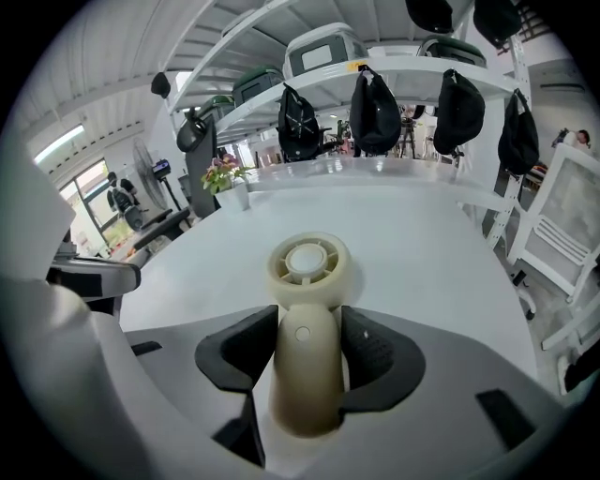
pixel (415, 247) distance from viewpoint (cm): 14.8
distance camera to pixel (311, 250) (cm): 11.1
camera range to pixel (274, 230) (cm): 24.6
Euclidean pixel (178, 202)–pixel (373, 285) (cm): 416.2
